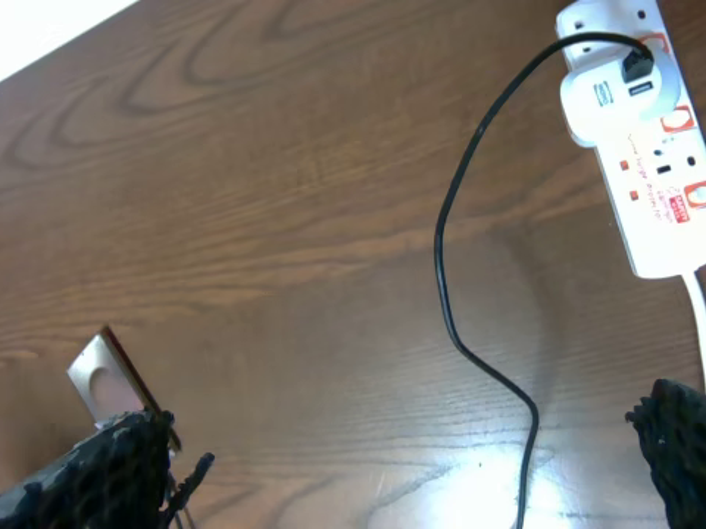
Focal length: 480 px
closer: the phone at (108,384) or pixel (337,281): pixel (337,281)
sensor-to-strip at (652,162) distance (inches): 12.4
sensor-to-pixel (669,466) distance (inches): 3.1
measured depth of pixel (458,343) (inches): 15.4
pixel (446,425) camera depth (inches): 15.7
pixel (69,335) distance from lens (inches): 23.0
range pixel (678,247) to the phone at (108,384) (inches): 22.5
